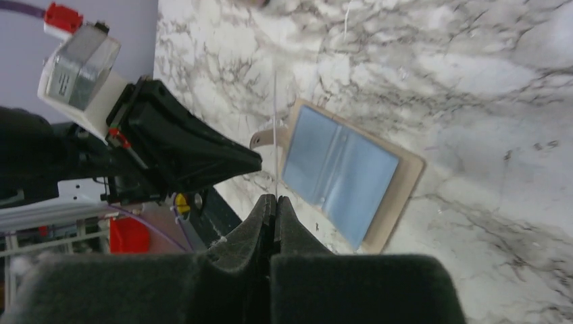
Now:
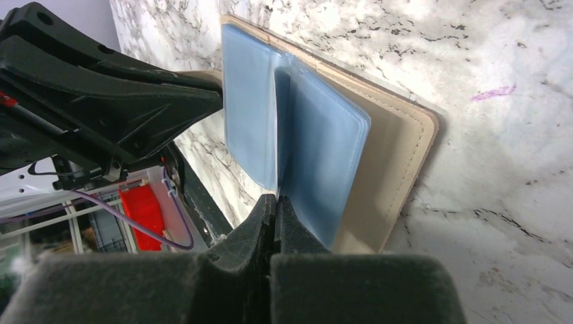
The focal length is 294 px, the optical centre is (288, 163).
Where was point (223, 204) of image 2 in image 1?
hidden
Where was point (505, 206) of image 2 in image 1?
[436, 191]
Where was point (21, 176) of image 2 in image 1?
[78, 186]
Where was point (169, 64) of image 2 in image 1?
[221, 115]
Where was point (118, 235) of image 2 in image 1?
hidden
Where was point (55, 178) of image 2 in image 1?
[104, 190]
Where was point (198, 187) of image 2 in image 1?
[222, 209]
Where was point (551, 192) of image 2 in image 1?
[451, 183]
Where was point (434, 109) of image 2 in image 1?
[410, 152]
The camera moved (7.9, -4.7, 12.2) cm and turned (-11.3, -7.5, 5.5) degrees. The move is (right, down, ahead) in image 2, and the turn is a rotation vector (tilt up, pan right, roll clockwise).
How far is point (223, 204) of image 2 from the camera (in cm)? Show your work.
In image 1: hidden, so can't triangulate
Estimated depth ≈ 32.1 cm
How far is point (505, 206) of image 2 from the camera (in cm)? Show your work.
In image 1: (436, 191)
Lens distortion: small
With the camera's turn undone = (436, 191) rotated by (11.3, 7.5, -5.5) degrees = (488, 115)
Shift in y = 115 − 206 = -91 px
Pixels from centre = 115 − 163 = -48 px
Depth = (focal length × move down − pixels from centre × move ahead) / shift = (294 × (-4.7) − (-48) × 12.2) / (-91) = (-1381.8 − (-585.6)) / (-91) = -796.2 / (-91) = 8.7 cm
